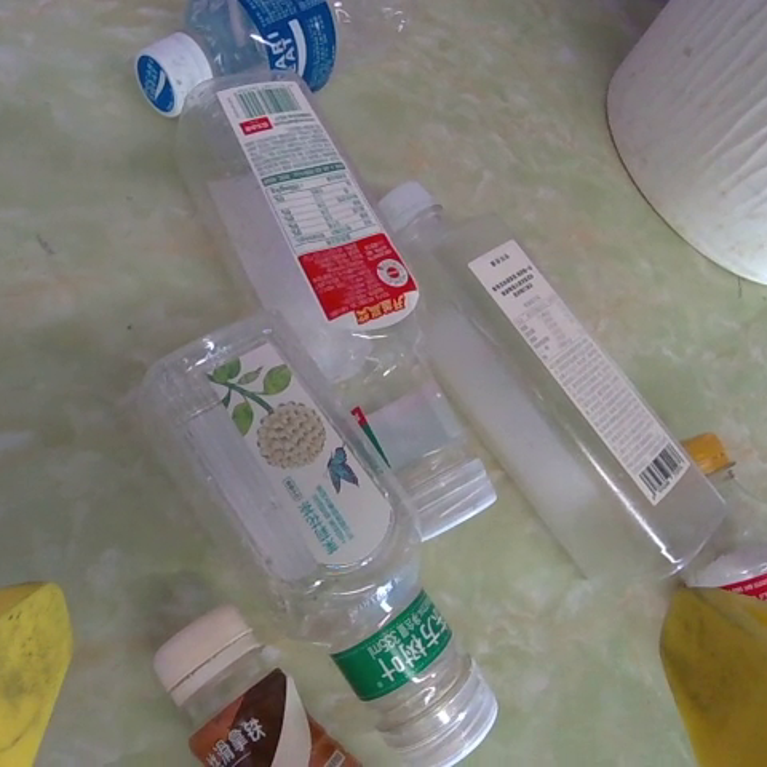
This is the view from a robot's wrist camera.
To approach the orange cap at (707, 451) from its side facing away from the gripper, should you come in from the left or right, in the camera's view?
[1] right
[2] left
[1]
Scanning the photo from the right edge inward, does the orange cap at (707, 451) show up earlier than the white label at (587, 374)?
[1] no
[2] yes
[2]
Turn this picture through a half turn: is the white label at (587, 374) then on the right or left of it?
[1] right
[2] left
[2]
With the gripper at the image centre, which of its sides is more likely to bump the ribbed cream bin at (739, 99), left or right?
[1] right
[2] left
[1]
